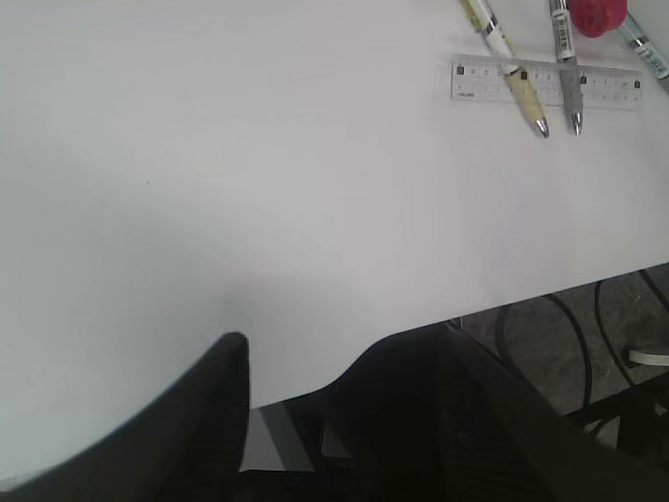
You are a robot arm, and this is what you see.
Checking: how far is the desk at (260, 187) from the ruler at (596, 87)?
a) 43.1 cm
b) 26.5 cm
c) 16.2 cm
b)
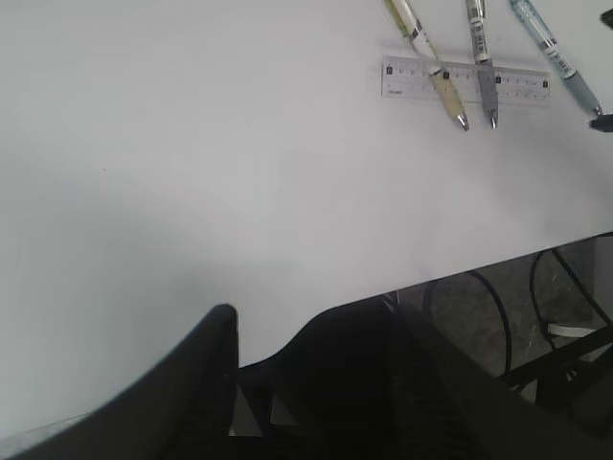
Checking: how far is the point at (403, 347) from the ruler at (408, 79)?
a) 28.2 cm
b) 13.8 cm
a)
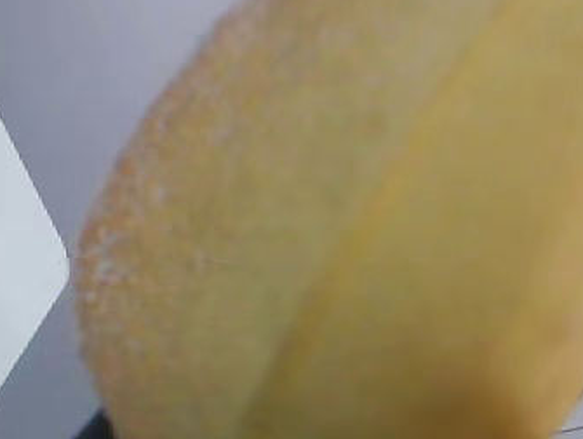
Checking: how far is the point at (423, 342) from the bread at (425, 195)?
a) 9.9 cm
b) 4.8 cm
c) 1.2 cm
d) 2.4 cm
c)
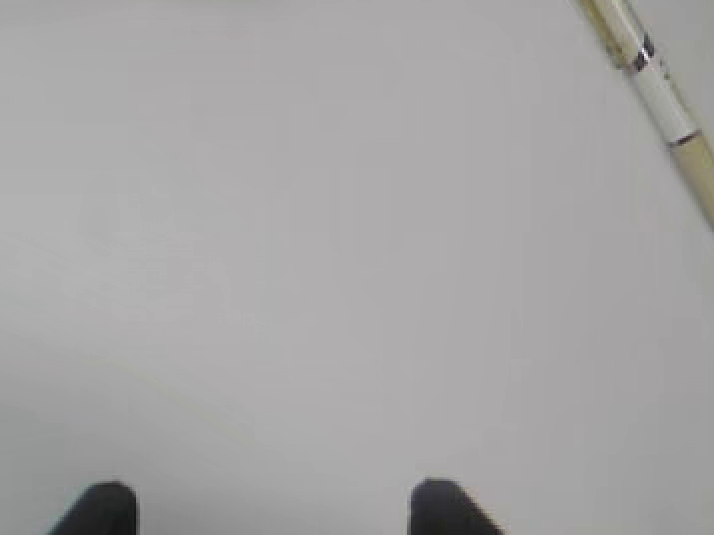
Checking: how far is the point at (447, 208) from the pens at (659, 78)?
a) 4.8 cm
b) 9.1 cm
b)
